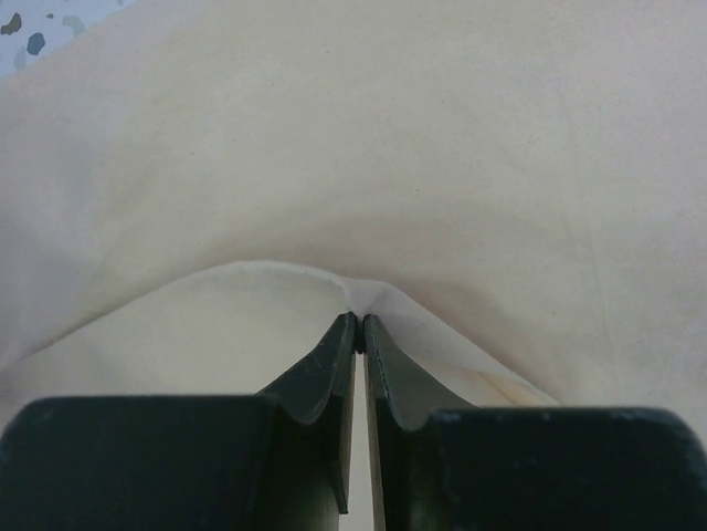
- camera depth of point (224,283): 10 inches.
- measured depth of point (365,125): 9 inches.
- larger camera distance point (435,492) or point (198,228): Point (198,228).
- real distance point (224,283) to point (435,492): 9 inches.
